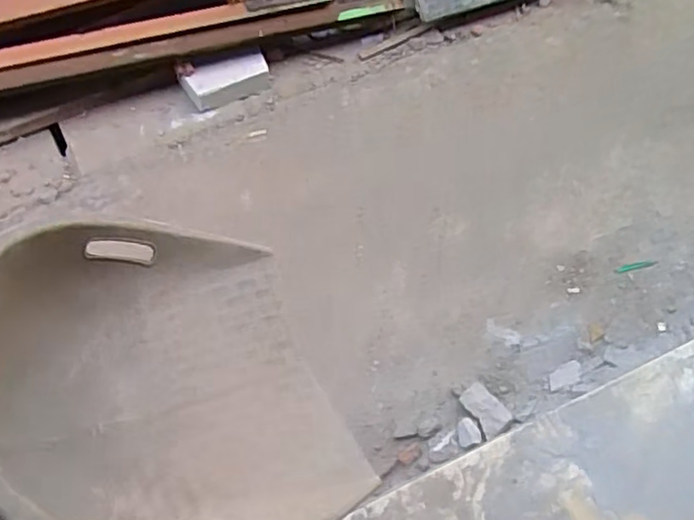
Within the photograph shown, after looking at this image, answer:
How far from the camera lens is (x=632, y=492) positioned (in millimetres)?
1122

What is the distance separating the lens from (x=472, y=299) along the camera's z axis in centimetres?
155.0

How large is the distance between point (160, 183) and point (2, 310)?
1.044 metres

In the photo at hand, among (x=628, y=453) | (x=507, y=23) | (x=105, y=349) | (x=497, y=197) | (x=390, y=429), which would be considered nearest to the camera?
(x=105, y=349)

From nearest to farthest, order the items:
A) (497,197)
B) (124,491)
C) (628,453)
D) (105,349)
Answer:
1. (124,491)
2. (105,349)
3. (628,453)
4. (497,197)

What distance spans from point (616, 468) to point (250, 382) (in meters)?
0.749

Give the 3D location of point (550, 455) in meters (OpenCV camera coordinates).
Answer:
(0.376, 0.361, 1.171)

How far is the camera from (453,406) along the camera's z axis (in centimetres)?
140.1

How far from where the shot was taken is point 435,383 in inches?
56.73

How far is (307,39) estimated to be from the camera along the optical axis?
6.843ft

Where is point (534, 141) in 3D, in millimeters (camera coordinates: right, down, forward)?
(551, -348, 1866)

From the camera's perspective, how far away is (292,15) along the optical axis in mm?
1978

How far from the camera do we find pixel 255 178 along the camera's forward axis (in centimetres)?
172.8

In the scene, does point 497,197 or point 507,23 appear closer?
point 497,197

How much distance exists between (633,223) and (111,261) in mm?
1373

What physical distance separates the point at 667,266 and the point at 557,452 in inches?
26.24

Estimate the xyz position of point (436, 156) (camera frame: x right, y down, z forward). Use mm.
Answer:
(256, -298, 1821)

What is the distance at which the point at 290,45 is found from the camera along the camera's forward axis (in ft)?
6.647

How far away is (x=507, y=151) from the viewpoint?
1.839 metres

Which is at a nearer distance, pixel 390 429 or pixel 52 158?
pixel 390 429

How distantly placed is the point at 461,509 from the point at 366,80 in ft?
4.440

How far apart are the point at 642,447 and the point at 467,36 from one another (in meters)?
1.537

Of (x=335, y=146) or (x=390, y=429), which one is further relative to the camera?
(x=335, y=146)
